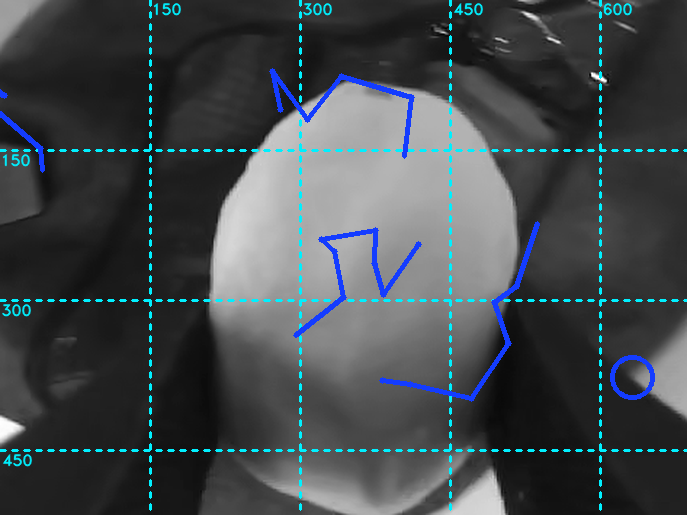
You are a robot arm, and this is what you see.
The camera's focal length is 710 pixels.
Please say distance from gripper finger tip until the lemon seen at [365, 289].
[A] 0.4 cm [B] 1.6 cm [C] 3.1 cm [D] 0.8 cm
[C]
